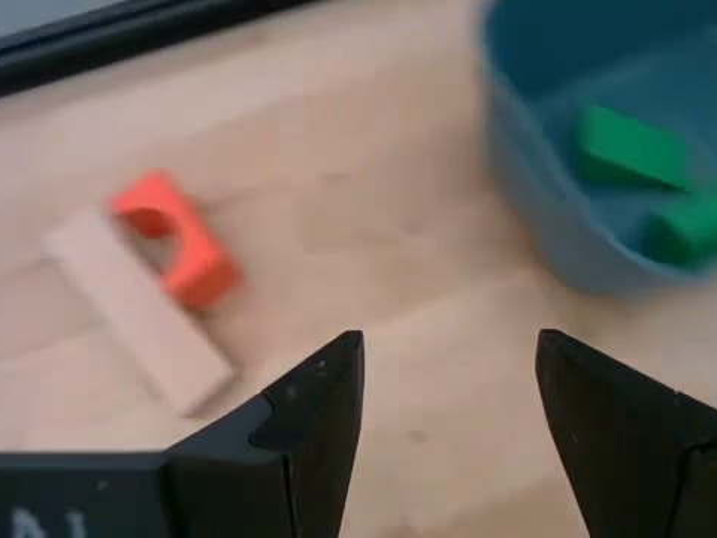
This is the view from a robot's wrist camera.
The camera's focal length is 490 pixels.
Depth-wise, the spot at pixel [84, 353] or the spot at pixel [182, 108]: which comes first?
the spot at pixel [84, 353]

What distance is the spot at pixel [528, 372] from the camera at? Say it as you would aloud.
twenty-two centimetres

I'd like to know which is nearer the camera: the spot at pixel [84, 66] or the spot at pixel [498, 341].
the spot at pixel [498, 341]

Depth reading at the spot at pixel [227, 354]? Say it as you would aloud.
twenty-three centimetres

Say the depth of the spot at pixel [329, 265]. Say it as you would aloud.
twenty-four centimetres

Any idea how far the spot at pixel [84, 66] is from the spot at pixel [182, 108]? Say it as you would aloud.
seven centimetres

